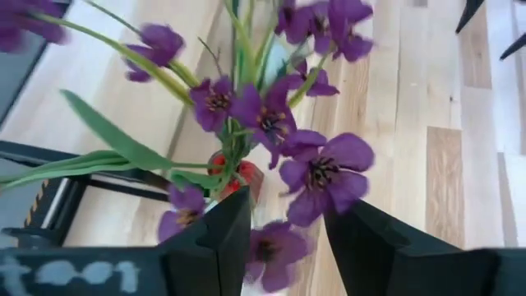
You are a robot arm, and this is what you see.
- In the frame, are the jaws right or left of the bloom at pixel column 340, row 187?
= left
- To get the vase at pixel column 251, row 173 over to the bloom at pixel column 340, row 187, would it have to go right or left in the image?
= right
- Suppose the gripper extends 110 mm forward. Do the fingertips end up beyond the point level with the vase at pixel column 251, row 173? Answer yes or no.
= no
